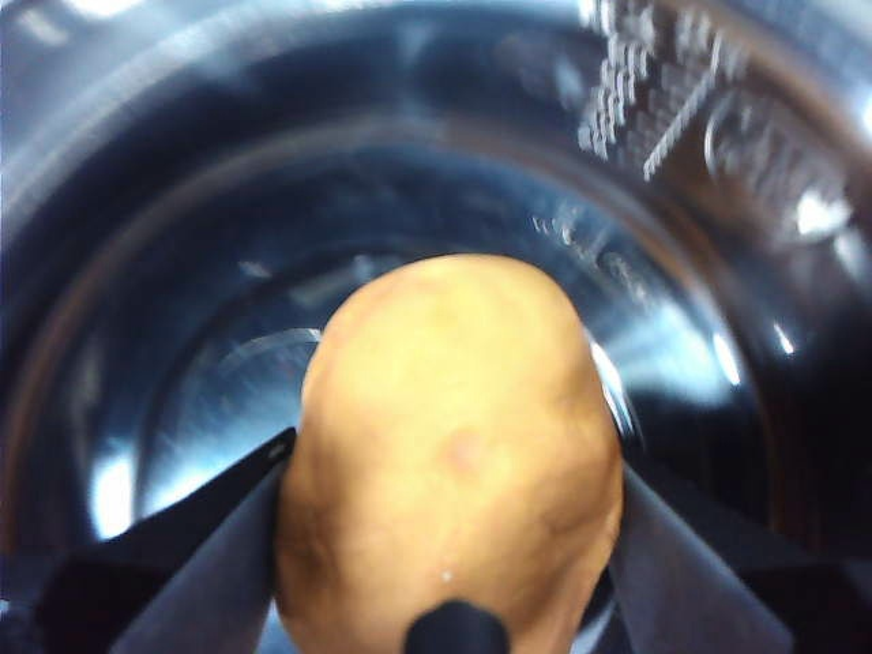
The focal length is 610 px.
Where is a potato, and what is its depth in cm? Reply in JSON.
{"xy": [450, 450], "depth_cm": 8.7}
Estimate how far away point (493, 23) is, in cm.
11.4
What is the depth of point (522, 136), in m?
0.134
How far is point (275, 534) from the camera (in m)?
0.107
